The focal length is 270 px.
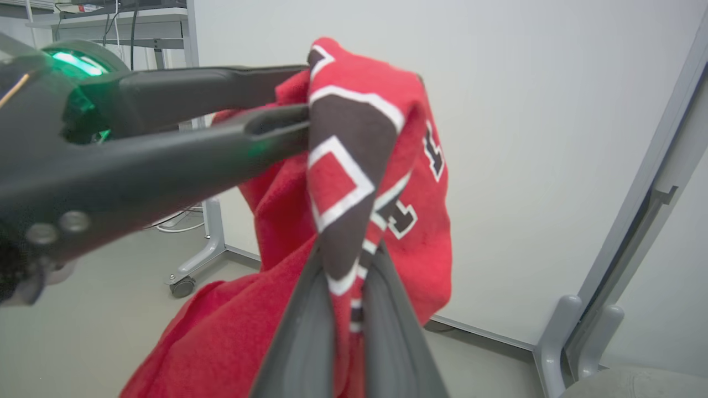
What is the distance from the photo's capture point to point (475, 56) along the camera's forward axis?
1.524 feet

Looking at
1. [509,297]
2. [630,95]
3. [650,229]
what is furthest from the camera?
[509,297]

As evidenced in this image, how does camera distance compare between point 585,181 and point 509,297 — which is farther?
point 509,297

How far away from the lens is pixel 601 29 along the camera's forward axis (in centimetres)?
39.0

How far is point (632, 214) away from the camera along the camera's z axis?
45.9 cm

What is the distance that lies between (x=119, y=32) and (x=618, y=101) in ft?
4.398

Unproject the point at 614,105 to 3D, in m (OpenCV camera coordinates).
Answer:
(0.425, -0.148, 0.416)

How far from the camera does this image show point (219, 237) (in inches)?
34.07

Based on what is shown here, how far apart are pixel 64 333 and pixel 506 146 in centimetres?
109.2

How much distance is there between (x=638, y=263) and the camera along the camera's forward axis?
478mm

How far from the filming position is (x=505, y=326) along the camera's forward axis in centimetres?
62.2

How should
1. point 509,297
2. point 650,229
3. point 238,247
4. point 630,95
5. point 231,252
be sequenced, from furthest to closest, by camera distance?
point 231,252
point 238,247
point 509,297
point 650,229
point 630,95

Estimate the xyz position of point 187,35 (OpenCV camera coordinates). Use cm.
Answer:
(-42.3, -41.6, 67.8)

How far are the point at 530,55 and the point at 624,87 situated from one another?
0.153 meters

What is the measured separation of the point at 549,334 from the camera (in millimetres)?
585

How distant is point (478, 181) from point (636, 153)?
9.86 inches

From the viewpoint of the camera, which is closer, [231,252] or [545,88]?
[545,88]

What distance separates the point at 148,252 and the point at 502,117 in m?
1.140

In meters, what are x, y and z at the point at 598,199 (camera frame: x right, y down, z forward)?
(0.442, 0.004, 0.470)

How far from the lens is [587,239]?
0.498 metres

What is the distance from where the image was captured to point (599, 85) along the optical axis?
1.362ft

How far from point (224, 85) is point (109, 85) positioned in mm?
35
